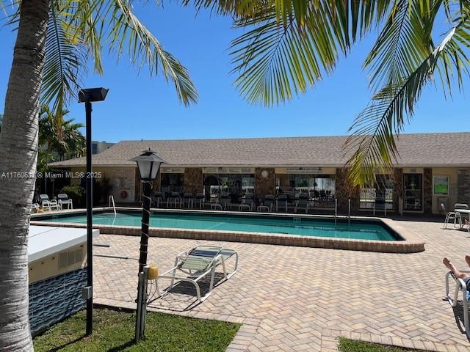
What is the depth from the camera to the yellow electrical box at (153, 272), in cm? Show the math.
Opposite edges: (152, 265), (152, 280)
True size parallel to the image plane ~ 16.8 cm
Size in the image = 280 - 265 = 15 px
Focal length ~ 350 px
Depth = focal length * true size / size in the image = 350 * 16.8 / 15 = 392.0 cm
